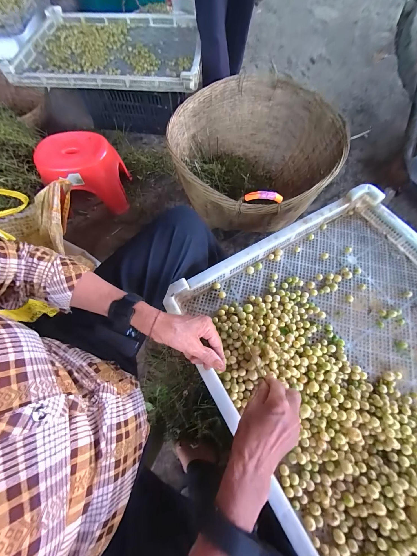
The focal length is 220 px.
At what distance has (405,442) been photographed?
0.39 m

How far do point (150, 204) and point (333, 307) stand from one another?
0.88 meters

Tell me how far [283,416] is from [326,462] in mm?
204

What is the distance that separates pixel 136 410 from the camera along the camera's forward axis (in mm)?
334

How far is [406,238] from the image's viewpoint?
543 mm

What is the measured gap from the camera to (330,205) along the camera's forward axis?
1.866 ft

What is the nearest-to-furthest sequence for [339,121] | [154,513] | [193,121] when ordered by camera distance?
[154,513] → [339,121] → [193,121]

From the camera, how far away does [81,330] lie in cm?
35.5

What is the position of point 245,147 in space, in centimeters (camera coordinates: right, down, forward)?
(18.6, -65.3, 111.3)

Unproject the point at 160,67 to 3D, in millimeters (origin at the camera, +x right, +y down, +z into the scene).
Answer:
(-201, -879, 932)

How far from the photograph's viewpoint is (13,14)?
0.99 metres

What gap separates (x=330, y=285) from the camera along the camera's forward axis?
0.51 metres

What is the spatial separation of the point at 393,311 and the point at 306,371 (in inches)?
9.70

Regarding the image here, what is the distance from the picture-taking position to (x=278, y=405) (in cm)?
28.6

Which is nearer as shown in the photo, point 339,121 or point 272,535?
point 272,535

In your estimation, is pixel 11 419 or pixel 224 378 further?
pixel 224 378

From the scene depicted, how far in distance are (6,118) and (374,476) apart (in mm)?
1524

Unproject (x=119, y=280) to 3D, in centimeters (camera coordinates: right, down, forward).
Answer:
(-16.2, 0.4, 40.8)

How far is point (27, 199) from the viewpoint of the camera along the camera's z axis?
0.80 meters

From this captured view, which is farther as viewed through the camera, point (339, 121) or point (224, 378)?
point (339, 121)

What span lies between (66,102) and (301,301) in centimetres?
155.9

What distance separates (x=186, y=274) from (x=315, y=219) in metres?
0.35

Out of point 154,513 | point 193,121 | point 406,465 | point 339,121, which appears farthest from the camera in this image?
point 193,121
